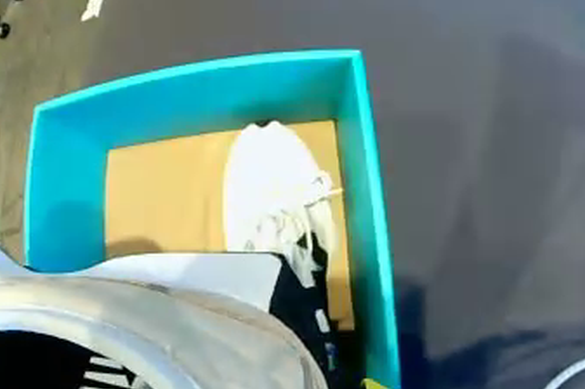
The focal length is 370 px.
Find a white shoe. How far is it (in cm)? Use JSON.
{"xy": [278, 193], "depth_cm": 30.7}
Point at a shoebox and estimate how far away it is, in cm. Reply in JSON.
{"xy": [127, 153], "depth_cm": 37.2}
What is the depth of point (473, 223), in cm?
41.3
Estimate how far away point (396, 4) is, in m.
0.426
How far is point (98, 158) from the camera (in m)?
0.350
